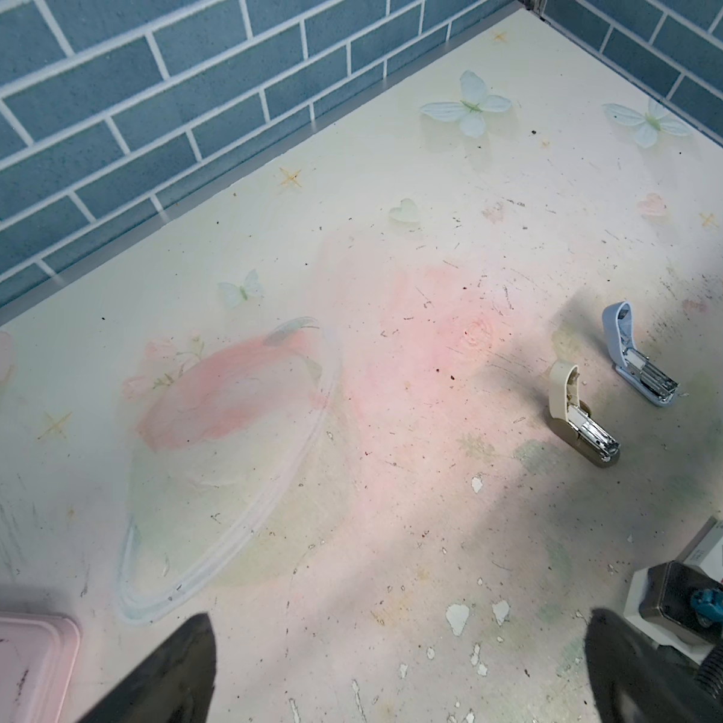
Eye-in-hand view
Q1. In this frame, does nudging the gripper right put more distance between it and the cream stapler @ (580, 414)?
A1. no

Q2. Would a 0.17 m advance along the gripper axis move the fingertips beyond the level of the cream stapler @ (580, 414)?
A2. no

